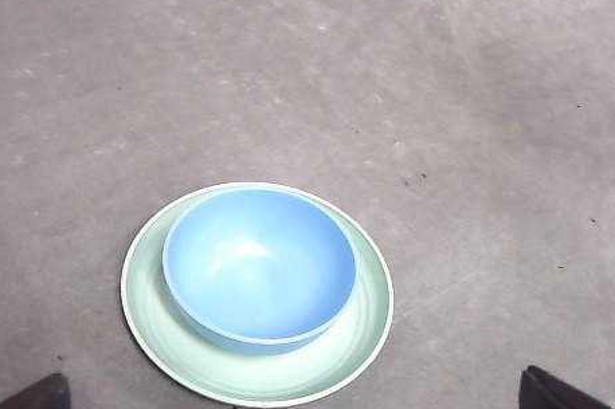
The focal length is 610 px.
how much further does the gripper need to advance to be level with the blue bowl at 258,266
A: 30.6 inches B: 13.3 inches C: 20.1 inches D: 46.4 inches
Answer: B
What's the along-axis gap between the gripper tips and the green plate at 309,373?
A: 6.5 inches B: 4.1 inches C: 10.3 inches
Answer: C
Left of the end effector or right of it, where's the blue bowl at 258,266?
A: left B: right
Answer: A
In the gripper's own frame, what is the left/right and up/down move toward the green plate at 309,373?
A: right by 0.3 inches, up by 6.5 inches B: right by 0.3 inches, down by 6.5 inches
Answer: B
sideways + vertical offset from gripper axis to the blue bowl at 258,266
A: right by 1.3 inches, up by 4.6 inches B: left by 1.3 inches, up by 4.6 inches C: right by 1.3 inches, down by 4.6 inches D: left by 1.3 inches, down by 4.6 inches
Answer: D
